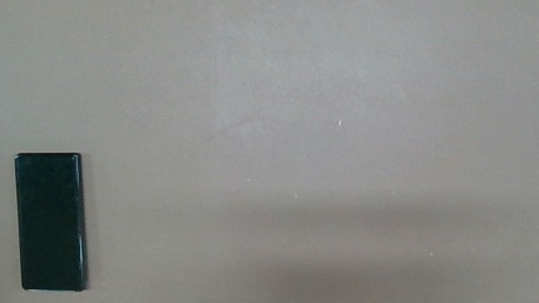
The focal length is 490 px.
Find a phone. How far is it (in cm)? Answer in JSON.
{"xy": [48, 177], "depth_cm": 53.7}
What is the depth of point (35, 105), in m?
0.54
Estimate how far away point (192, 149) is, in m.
0.54
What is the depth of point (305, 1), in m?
0.52
